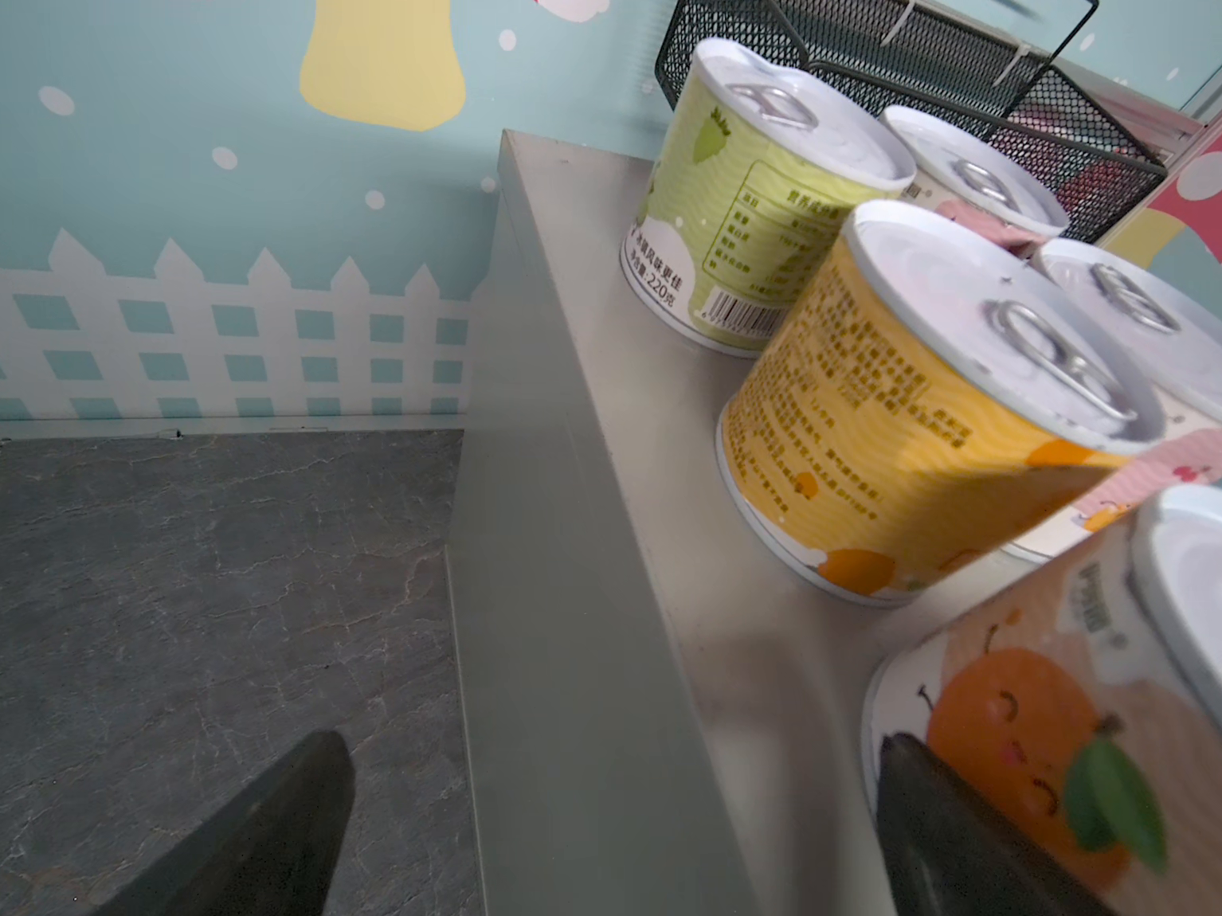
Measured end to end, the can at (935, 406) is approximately 96 millimeters.
